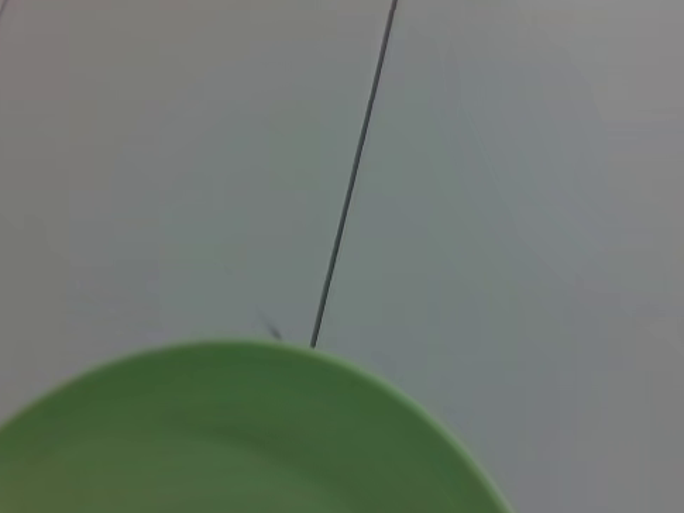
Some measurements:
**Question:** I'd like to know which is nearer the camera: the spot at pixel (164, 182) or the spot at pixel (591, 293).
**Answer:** spot at pixel (591, 293)

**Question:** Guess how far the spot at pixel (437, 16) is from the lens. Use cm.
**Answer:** 62.1

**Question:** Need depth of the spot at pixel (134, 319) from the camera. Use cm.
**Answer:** 57.9

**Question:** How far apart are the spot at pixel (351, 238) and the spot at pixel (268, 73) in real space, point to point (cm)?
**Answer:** 15.6

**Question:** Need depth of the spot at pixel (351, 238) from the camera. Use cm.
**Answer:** 56.6

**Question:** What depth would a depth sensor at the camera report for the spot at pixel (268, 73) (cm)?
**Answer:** 63.8

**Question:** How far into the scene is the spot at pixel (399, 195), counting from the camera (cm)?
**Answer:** 57.0

